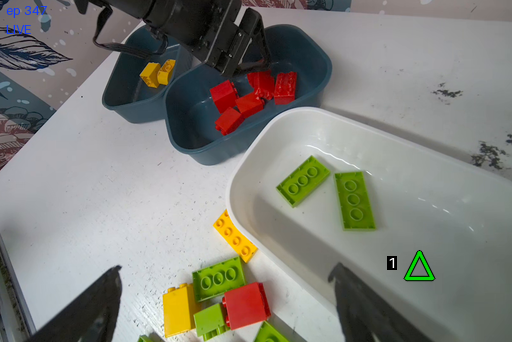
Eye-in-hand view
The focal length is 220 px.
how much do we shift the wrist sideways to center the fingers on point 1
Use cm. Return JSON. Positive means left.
{"left_cm": -19.1}
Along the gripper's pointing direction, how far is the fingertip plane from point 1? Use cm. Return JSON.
{"estimate_cm": 8.0}
